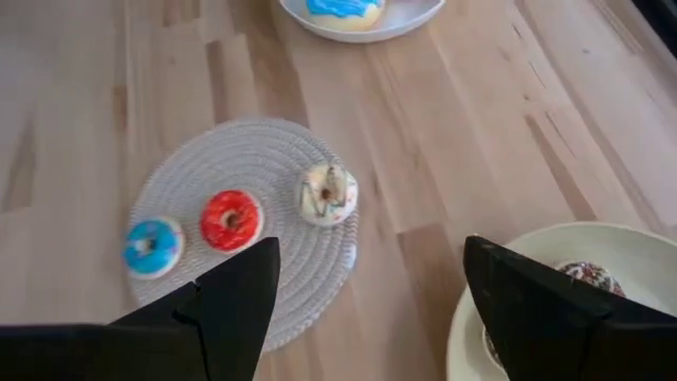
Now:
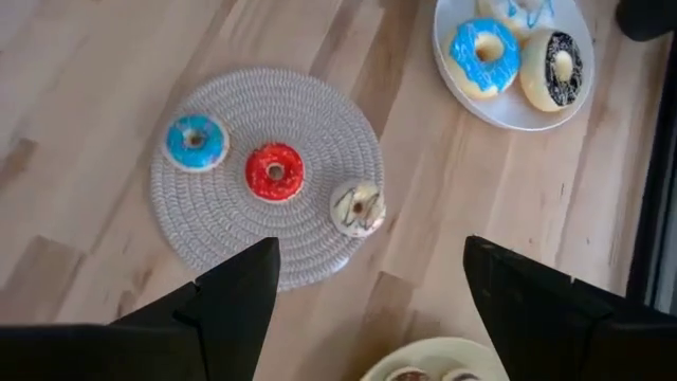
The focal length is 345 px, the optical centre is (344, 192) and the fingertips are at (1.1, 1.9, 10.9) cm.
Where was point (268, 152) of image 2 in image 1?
[212, 209]
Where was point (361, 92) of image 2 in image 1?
[268, 104]
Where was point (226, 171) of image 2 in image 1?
[196, 252]
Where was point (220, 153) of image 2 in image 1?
[175, 241]
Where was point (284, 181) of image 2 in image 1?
[240, 220]
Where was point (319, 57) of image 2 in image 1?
[217, 107]
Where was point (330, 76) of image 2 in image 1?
[234, 113]
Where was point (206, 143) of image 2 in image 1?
[158, 241]
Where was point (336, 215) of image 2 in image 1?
[307, 214]
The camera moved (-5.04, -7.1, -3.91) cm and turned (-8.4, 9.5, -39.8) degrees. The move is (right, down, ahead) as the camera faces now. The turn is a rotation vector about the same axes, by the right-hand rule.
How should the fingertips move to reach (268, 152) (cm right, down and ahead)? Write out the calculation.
Same point in image 1: (212, 209)
Lens distortion: small
Without the rotation = (212, 209) rotated by (8.4, -9.5, 39.8) degrees = (182, 43)
Parallax in y = 43 - 152 = -109 px
Pixels from centre = 43 - 192 = -149 px
Depth = (focal length * move down - pixels from centre * move ahead) / parallax = (345 * (-7.1) - (-149) * (-3.91)) / (-109) = (-2449.5 - 582.59) / (-109) = -3032.09 / (-109) = 27.8 cm
Right of the camera = (x - centre x) * depth / focal length = (268 - 344) * 27.8 / 345 = -6.1 cm
Down from the camera = (y - centre y) * depth / focal length = (152 - 192) * 27.8 / 345 = -3.2 cm
Offset = (right, down, depth) - fingertips = (-6.1, -3.2, 27.8) - (1.1, 1.9, 10.9) = (-7.2, -5.1, 16.9) cm
Between the fingers? no
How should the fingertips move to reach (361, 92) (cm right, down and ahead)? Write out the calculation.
Same point in image 1: (268, 104)
Lens distortion: small
Without the rotation = (268, 104) rotated by (8.4, -9.5, 39.8) degrees = (304, -5)
Parallax in y = -5 - 92 = -97 px
Pixels from centre = -5 - 192 = -197 px
Depth = (focal length * move down - pixels from centre * move ahead) / parallax = (345 * (-7.1) - (-197) * (-3.91)) / (-97) = (-2449.5 - 770.27) / (-97) = -3219.77 / (-97) = 33.2 cm
Right of the camera = (x - centre x) * depth / focal length = (361 - 344) * 33.2 / 345 = 1.6 cm
Down from the camera = (y - centre y) * depth / focal length = (92 - 192) * 33.2 / 345 = -9.6 cm
Offset = (right, down, depth) - fingertips = (1.6, -9.6, 33.2) - (1.1, 1.9, 10.9) = (0.5, -11.5, 22.3) cm
Between the fingers? no
